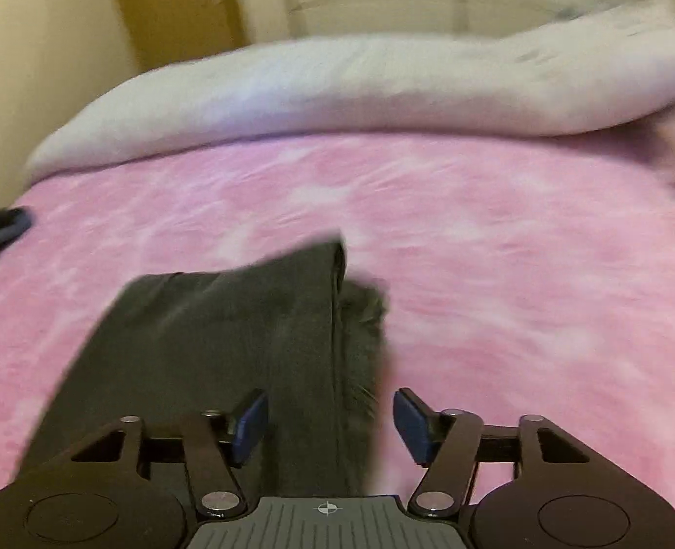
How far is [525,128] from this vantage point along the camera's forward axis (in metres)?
0.494

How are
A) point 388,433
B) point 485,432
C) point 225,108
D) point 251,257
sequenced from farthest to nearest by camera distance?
point 225,108
point 251,257
point 388,433
point 485,432

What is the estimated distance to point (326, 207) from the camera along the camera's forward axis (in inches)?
18.07

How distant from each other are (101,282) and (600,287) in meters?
0.607

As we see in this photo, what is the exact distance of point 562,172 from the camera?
458mm

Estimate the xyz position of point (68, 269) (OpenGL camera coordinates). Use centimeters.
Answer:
(-43.0, 1.9, -46.8)

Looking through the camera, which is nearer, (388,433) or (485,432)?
(485,432)

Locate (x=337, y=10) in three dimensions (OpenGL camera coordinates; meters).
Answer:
(0.007, 1.283, -1.416)

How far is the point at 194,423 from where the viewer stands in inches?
3.43

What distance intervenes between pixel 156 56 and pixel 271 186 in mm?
1757

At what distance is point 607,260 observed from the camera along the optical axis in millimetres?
330

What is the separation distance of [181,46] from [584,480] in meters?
2.138

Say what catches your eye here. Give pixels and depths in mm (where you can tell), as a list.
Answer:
- garment (211, 331)
- blanket (523, 262): 345 mm

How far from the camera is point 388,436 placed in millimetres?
196

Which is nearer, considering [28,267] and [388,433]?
[388,433]

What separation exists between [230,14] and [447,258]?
1.799 meters

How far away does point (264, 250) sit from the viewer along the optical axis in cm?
41.5

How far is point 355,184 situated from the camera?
19.15 inches
